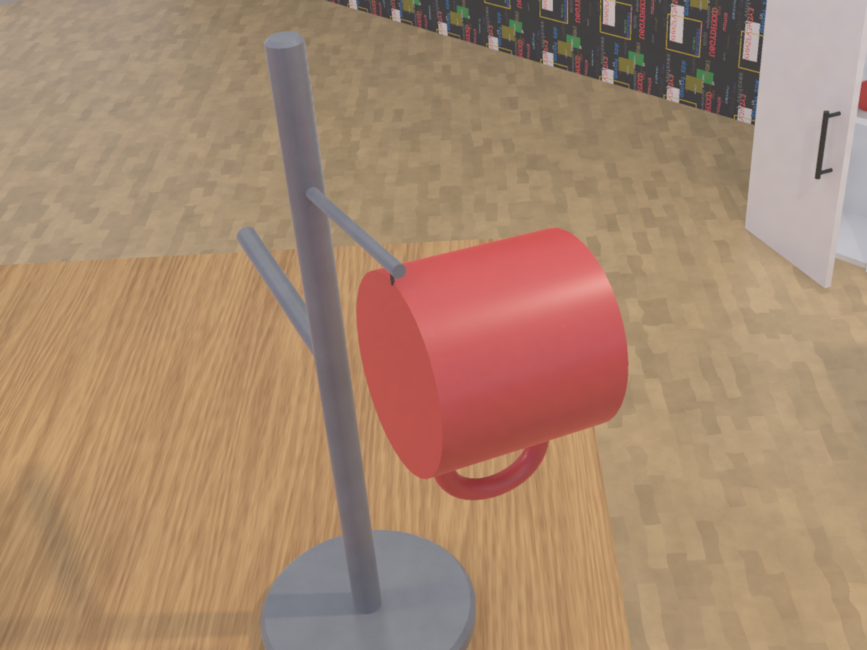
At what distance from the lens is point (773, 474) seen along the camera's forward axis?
5.943ft

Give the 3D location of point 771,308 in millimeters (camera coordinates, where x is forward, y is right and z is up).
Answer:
(2203, 665, 32)

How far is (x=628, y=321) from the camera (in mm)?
2200

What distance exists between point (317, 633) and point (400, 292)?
0.289 meters

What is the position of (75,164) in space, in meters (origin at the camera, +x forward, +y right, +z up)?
(2.997, -0.957, 0.430)

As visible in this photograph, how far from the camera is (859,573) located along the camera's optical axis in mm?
1625

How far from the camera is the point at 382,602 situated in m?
0.651

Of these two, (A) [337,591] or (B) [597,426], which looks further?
(B) [597,426]

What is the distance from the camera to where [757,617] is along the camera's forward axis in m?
1.571

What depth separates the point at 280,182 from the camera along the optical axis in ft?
9.254

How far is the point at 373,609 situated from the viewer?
644mm

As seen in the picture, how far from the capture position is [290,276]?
991 mm

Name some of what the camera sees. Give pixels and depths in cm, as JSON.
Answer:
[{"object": "mug", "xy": [491, 356], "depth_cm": 41.8}]

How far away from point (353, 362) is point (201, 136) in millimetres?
2352

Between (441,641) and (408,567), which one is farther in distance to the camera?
(408,567)

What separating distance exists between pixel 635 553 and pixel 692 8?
1.710 m

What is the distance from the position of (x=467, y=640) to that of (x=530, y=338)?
270mm

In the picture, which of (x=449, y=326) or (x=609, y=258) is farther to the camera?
(x=609, y=258)
